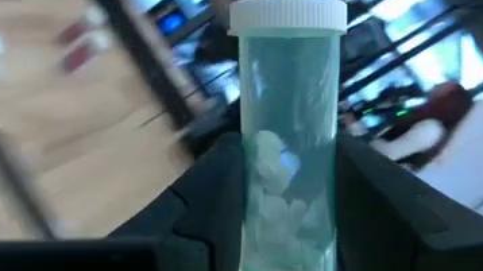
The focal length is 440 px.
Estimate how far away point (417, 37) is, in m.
3.418
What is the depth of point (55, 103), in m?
0.509
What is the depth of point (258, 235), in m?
0.093
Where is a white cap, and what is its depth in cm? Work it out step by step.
Position in the image: (259, 12)
Opposite edges: (231, 15), (345, 14)
Apparent size = sqrt((345 - 231)^2 + (15 - 14)^2) = 114 px
Physical size: about 2.5 cm
Distance = focal length * physical size / apparent size = 440 * 2.5 / 114 = 9.6 cm
